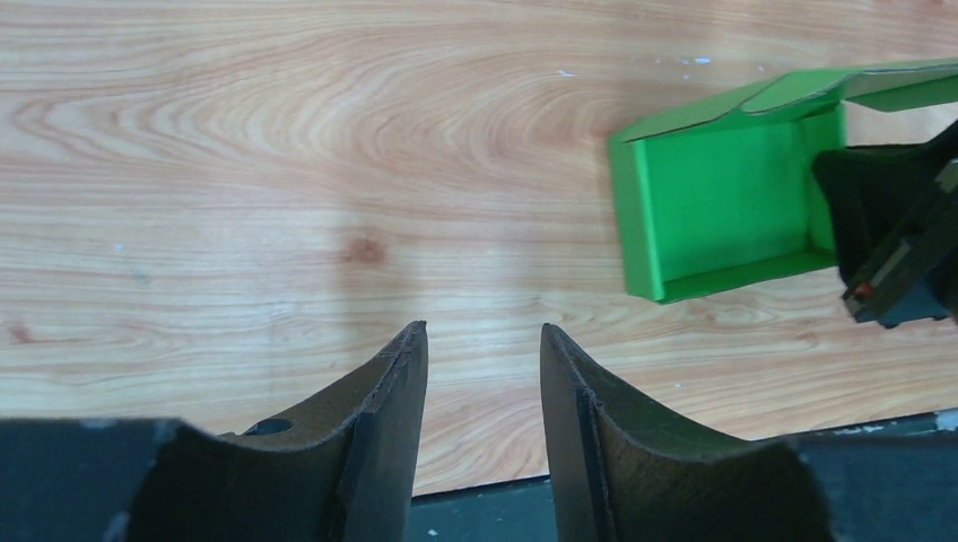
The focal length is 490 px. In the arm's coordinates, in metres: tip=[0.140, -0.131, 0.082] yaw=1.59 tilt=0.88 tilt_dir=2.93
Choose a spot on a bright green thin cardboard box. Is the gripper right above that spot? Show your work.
Bright green thin cardboard box: at (720, 200)
Where the gripper would land: (438, 306)
Gap right in the image ~ 0.151 m
Gap up in the image ~ 0.054 m
Image right, in the arm's axes = (cos(yaw), sin(yaw)) = (cos(1.59), sin(1.59)) = (-0.019, 1.000)
Image up, in the arm's axes = (-sin(yaw), cos(yaw)) = (-1.000, -0.019)
Move = gap right * image right + gap up * image up = 0.151 * (-0.019, 1.000) + 0.054 * (-1.000, -0.019) = (-0.057, 0.150) m
Goal = tip + move = (0.140, -0.131) + (-0.057, 0.150) = (0.083, 0.019) m
Distance to move = sqrt((-0.057)**2 + 0.150**2) = 0.160 m
Lined up (within 0.02 m)? 0.160 >= 0.02, so no
